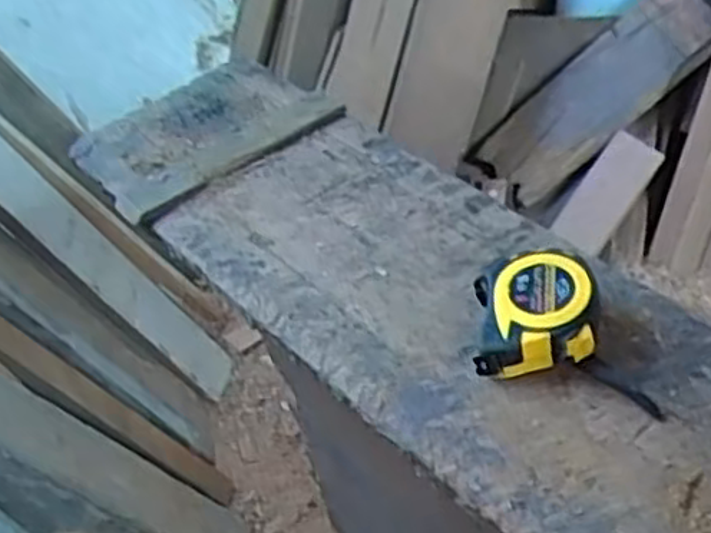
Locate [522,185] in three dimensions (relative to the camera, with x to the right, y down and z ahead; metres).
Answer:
(0.245, -0.119, 1.386)

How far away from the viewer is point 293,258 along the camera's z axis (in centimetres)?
61.5

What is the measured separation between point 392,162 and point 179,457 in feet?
1.673

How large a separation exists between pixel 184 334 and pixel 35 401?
31.3cm

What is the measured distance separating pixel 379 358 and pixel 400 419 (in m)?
0.046

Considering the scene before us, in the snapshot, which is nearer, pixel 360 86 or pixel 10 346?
pixel 10 346

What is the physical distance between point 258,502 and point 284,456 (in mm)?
79

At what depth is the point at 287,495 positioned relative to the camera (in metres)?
1.096

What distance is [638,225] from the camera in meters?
1.373

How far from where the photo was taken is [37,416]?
0.856 meters

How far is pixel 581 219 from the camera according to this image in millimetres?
1373

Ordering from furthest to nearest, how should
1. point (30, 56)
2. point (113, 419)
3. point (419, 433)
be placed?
point (30, 56) → point (113, 419) → point (419, 433)

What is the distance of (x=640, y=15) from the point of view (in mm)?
1320

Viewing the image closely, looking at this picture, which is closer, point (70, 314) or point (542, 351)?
point (542, 351)

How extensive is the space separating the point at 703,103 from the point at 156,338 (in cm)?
81.3

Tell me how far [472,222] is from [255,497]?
23.05 inches

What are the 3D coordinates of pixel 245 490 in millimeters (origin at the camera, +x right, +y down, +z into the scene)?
(-128, 261, 1087)

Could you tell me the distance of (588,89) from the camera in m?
1.358

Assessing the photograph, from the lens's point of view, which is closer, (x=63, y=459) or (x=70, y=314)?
(x=63, y=459)

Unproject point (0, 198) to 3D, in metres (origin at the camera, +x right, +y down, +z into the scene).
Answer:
(-0.381, -0.073, 0.997)

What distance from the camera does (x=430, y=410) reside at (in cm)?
51.3

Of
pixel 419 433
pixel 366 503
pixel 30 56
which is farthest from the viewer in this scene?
pixel 30 56

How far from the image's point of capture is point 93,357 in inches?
40.23
